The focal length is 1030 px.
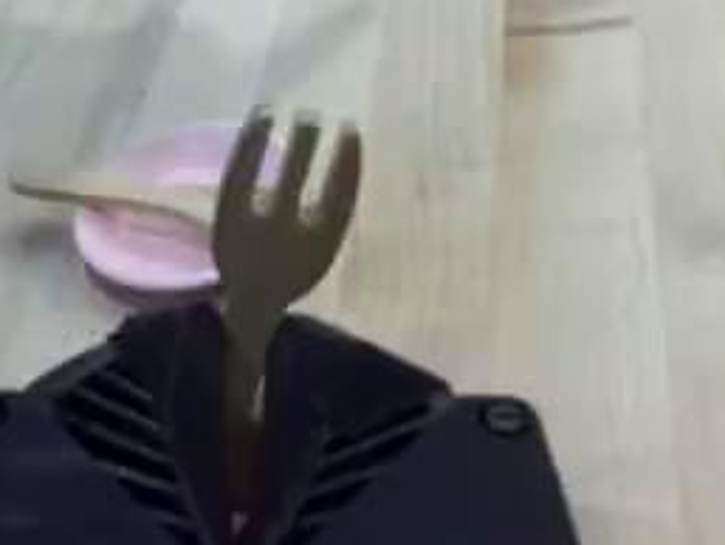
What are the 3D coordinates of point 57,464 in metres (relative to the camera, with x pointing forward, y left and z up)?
(0.137, 0.042, -0.026)

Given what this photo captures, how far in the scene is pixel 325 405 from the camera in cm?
15.9

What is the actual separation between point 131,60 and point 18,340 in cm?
15.0

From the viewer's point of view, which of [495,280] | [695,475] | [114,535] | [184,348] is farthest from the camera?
[495,280]

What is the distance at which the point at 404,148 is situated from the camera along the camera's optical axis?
0.360m

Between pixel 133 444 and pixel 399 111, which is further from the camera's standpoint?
pixel 399 111

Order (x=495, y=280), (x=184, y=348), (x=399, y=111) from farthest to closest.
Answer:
(x=399, y=111) > (x=495, y=280) > (x=184, y=348)

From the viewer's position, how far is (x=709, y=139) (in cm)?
34.6

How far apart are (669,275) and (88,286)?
0.583ft

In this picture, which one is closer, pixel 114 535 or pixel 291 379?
pixel 114 535

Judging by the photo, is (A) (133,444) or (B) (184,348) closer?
(A) (133,444)

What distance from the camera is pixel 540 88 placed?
1.225 ft

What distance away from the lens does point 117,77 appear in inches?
16.21

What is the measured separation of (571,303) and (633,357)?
25 mm

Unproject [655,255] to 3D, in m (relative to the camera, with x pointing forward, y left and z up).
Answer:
(0.314, -0.084, 0.005)

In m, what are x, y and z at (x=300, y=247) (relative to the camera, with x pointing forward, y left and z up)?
(0.193, 0.012, 0.005)

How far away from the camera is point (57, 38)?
43.8cm

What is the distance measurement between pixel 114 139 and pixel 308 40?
0.089m

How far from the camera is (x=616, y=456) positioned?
0.269 meters

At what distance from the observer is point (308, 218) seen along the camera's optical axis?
194 millimetres

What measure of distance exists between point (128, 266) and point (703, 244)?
0.566 ft

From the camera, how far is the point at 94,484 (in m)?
0.134
